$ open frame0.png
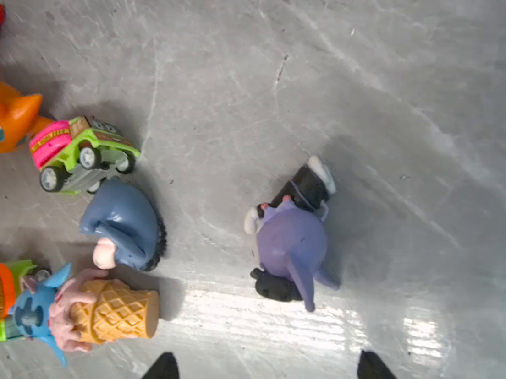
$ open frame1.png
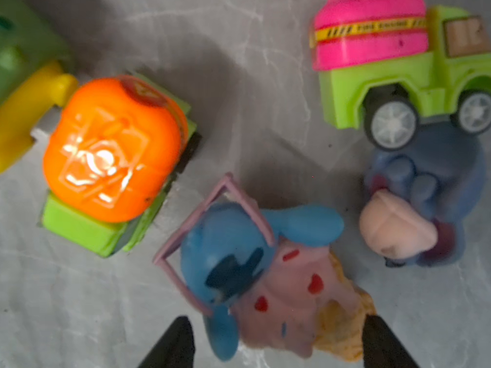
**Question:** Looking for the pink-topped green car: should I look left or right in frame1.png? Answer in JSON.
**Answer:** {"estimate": "right"}

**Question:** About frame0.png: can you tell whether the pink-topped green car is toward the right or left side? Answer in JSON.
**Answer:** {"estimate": "left"}

